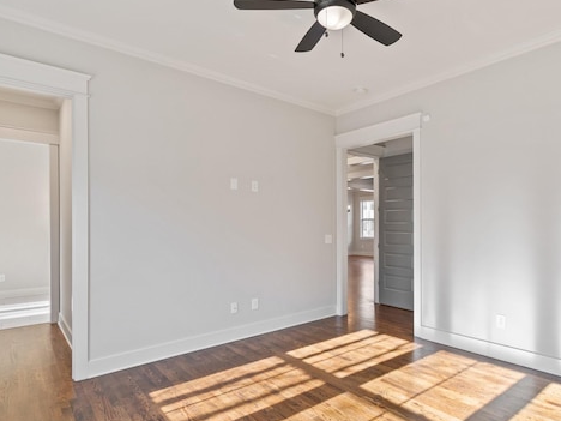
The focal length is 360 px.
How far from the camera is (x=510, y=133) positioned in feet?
10.6

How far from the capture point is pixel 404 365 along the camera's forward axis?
325 centimetres

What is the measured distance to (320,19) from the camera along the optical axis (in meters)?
2.36

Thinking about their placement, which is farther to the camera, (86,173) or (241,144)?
(241,144)

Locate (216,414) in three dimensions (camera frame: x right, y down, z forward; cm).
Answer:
(-44, 144, 257)

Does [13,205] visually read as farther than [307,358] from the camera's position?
Yes

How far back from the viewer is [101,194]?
134 inches

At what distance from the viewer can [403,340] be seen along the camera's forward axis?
3.94 m

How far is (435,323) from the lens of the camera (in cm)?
382

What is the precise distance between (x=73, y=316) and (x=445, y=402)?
312cm

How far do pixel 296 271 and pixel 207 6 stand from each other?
3.08 meters

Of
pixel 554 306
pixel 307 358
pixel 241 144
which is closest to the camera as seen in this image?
pixel 554 306

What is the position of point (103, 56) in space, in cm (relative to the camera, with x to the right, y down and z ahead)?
(-155, -137, 347)

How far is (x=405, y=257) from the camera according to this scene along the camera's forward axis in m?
5.40

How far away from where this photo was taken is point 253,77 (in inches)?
163

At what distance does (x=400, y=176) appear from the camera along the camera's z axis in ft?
18.0

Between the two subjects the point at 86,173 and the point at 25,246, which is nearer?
the point at 86,173

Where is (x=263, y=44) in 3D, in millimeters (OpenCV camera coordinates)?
(-142, -1508, 3380)

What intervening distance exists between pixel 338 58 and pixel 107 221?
2653 mm

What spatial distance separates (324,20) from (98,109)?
7.18 feet

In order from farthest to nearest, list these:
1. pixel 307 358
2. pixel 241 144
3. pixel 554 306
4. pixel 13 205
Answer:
pixel 13 205 → pixel 241 144 → pixel 307 358 → pixel 554 306

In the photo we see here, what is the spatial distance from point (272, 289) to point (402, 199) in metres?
2.52

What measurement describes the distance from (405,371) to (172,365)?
2.18 metres
